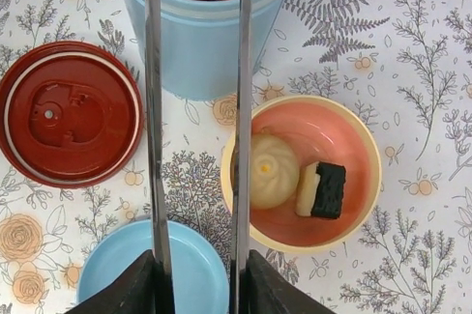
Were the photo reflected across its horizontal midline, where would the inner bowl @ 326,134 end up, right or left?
right
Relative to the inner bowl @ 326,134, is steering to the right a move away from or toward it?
toward
